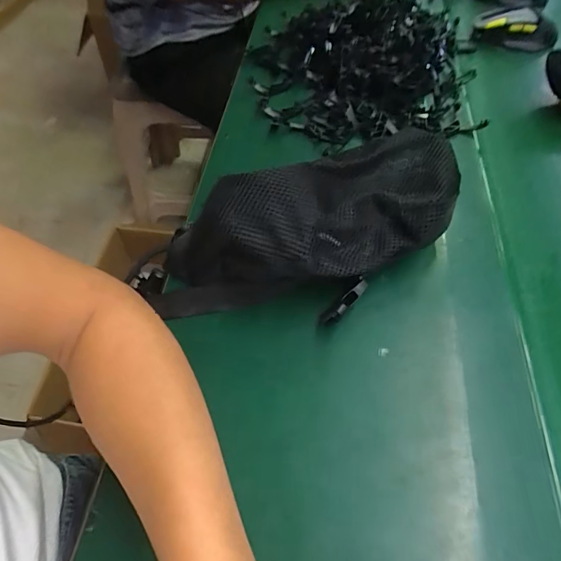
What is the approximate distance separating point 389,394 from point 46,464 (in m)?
0.319

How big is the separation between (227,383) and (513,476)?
20.2cm

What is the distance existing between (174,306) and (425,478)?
23.2cm

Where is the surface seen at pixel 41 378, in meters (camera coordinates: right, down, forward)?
(-0.355, 0.145, 0.607)

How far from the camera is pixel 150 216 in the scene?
1.223 metres

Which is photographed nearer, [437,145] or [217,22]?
[437,145]

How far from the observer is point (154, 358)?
10.03 inches

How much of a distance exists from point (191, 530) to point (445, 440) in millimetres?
175

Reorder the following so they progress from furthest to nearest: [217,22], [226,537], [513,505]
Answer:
[217,22]
[513,505]
[226,537]

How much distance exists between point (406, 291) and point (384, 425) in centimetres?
11.8

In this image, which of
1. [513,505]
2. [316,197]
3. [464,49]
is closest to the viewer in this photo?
[513,505]

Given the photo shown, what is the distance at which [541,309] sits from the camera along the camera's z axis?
33.7 centimetres

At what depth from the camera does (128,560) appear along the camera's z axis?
10.00 inches

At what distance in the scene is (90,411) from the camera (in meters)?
0.258

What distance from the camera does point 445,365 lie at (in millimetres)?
310

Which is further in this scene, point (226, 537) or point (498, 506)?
point (498, 506)

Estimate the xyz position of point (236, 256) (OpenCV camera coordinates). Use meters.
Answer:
(-0.034, -0.018, 0.314)

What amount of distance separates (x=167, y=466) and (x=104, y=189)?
1.494 meters

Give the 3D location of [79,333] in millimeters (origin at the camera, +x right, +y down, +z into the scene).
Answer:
(-125, 33, 255)

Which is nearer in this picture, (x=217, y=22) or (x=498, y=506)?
(x=498, y=506)

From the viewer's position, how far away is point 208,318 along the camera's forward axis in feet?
1.148

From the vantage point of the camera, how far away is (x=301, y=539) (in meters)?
0.252

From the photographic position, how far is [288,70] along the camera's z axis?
0.551 meters
